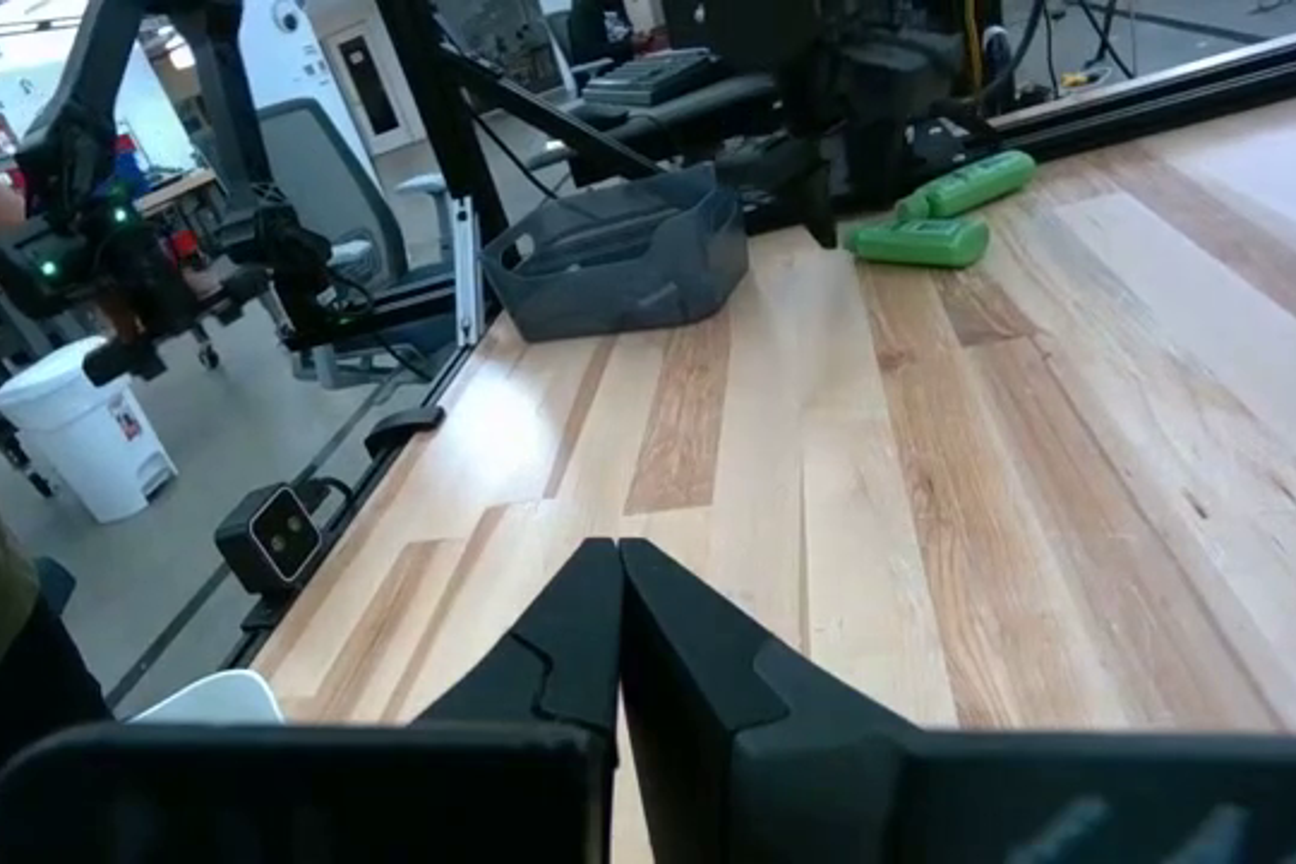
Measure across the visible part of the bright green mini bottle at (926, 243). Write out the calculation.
True span ≈ 9.5 cm
Endpoints: (846, 243), (987, 243)
Apparent span = 987 − 846 = 141 px
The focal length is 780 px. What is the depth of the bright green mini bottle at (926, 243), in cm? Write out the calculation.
Depth = focal length × true span ÷ apparent span = 780 × 9.5 ÷ 141 = 52.6 cm
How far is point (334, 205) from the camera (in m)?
2.158
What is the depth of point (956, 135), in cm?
65.5
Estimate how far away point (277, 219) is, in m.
0.819
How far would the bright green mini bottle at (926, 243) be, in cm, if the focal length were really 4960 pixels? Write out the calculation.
Depth = focal length × true span ÷ apparent span = 4960 × 9.5 ÷ 141 = 334.2 cm
